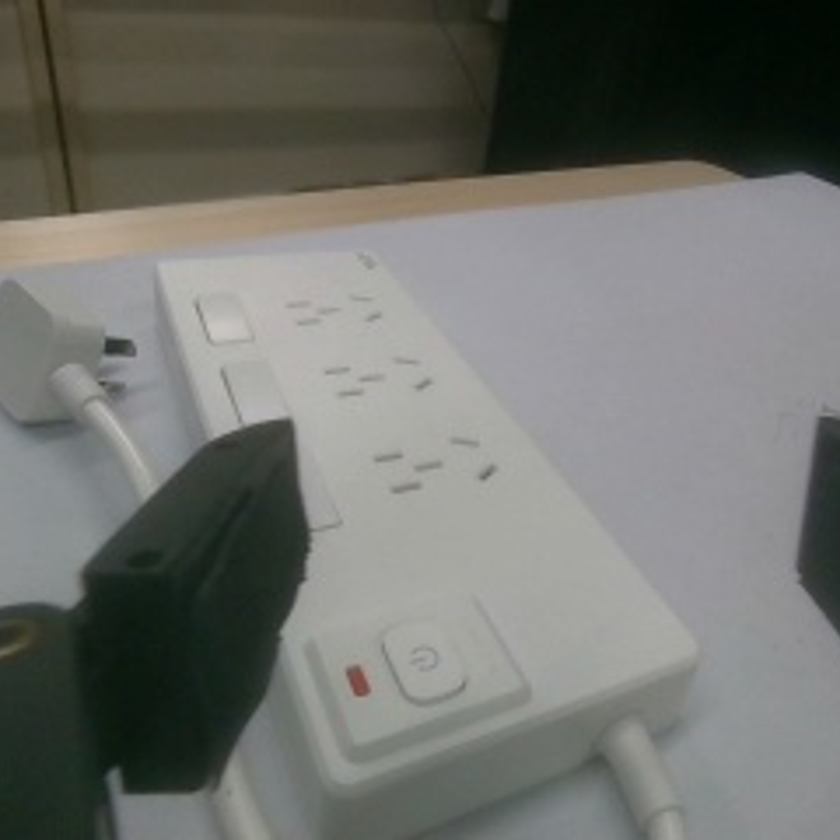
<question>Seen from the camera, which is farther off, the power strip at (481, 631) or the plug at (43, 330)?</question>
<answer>The plug.</answer>
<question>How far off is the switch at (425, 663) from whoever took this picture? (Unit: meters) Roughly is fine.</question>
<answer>0.15 m.</answer>
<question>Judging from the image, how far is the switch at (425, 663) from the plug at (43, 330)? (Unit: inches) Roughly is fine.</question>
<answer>6 in.</answer>
